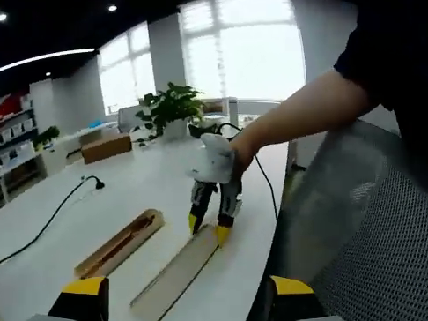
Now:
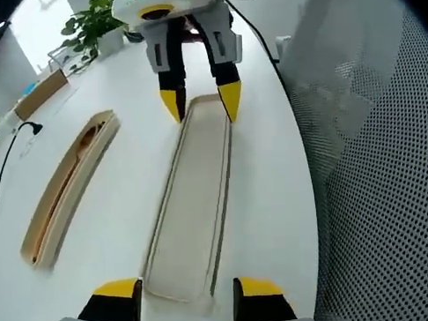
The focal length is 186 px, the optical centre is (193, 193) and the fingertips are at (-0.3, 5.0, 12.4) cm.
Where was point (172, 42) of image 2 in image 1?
[205, 191]
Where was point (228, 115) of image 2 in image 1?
[217, 243]
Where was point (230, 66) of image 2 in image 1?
[228, 217]
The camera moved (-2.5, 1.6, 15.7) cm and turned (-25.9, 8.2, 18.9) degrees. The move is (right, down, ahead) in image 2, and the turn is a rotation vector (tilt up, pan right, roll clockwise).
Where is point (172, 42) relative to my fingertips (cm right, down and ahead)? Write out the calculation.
In image 1: (205, 191)
Lens distortion: too large to triangulate
Estimated depth ≈ 14.5 cm
Right of the camera ≈ -2.2 cm
Down from the camera ≈ -15.6 cm
From the fingertips = (right, down, depth) - fingertips = (-2.2, -15.6, 14.5) - (-0.3, 5.0, 12.4) = (-1.9, -20.6, 2.1) cm
Would closing now pinch that exact spot? no
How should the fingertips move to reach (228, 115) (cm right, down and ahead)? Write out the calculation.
In image 1: (217, 243)
Lens distortion: too large to triangulate
Estimated depth ≈ 18.5 cm
Right of the camera ≈ 3.8 cm
Down from the camera ≈ -8.3 cm
From the fingertips = (right, down, depth) - fingertips = (3.8, -8.3, 18.5) - (-0.3, 5.0, 12.4) = (4.1, -13.3, 6.1) cm
Would closing now pinch that exact spot? no
